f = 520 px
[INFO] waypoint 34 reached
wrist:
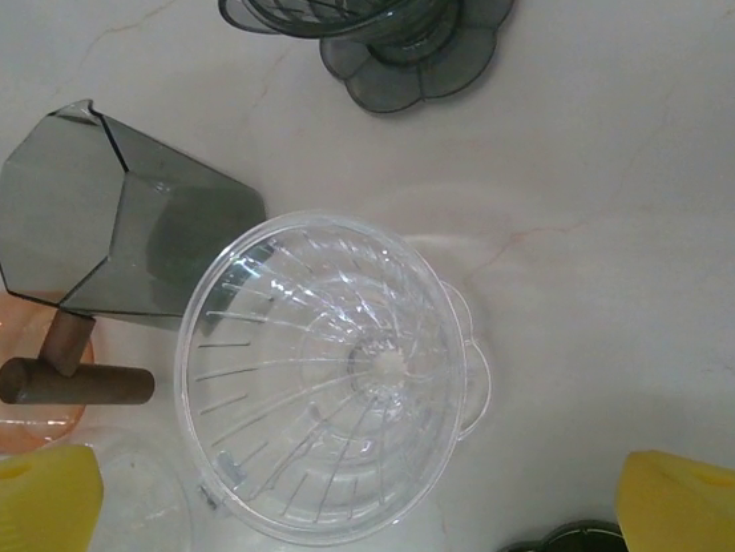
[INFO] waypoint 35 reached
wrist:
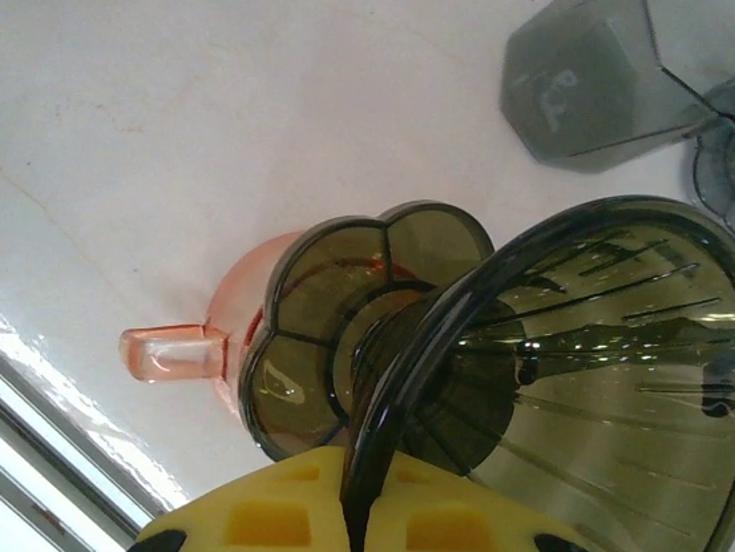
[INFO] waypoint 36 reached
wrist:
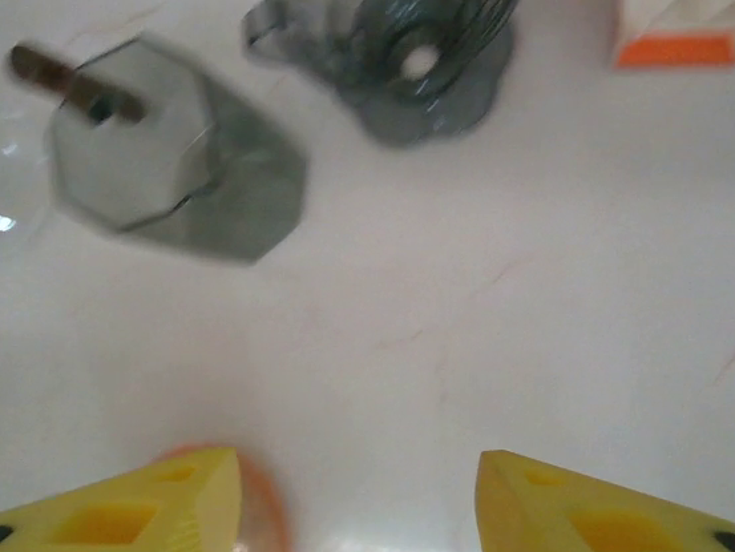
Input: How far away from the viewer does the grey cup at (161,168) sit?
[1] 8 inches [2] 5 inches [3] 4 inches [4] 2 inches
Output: [1] 8 inches
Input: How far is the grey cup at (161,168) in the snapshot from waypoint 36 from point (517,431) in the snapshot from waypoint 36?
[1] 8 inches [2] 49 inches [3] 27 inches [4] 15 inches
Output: [1] 8 inches
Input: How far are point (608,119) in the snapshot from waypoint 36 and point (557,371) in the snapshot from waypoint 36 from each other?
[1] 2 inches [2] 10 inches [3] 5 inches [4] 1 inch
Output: [3] 5 inches
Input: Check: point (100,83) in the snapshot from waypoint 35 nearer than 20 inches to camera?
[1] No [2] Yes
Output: [2] Yes
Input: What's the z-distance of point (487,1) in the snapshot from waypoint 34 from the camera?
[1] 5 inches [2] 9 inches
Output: [2] 9 inches
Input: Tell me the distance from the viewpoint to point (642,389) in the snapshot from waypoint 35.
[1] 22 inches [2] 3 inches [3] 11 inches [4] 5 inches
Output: [4] 5 inches
